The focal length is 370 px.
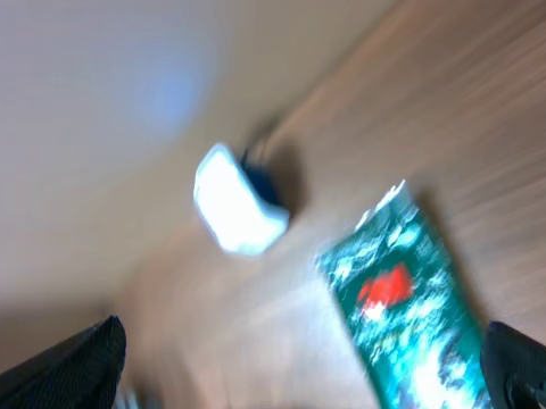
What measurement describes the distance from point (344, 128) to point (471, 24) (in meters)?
0.171

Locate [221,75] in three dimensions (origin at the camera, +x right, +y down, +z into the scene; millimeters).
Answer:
(-61, -154, 446)

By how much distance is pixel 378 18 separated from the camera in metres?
0.415

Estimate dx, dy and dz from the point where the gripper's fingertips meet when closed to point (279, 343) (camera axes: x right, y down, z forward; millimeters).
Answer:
(2, 154, 405)

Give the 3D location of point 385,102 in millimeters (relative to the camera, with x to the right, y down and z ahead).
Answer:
(125, -113, 400)

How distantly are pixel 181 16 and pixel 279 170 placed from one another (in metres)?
0.238

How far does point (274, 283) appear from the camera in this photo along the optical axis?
51.9 cm

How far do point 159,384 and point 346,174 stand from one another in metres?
0.624

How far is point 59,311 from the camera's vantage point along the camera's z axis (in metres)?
1.110

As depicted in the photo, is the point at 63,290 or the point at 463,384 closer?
the point at 463,384

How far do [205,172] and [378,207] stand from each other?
9.88 inches

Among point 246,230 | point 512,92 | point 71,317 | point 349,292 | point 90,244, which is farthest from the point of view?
point 71,317

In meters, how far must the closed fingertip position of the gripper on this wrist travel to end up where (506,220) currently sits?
0.269

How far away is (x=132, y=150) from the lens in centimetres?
53.5

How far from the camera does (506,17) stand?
30.4 cm

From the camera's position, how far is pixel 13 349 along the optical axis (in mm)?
1030

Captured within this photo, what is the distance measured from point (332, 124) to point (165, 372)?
2.010 ft

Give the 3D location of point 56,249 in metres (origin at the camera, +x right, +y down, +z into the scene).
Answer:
(-0.422, 0.088, 0.756)

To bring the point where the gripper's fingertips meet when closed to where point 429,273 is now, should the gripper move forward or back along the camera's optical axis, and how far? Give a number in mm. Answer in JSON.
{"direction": "forward", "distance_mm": 237}

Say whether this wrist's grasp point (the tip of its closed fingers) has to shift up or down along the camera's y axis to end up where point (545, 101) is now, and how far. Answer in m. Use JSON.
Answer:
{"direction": "up", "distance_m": 0.117}

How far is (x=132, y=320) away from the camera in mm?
942

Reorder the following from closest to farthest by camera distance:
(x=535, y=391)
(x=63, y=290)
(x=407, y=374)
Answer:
(x=535, y=391) → (x=407, y=374) → (x=63, y=290)

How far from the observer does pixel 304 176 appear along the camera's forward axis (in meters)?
0.493

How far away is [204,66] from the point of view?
429mm

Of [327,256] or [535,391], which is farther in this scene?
[327,256]

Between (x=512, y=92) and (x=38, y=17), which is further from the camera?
(x=38, y=17)

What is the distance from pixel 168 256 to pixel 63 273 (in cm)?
25.9
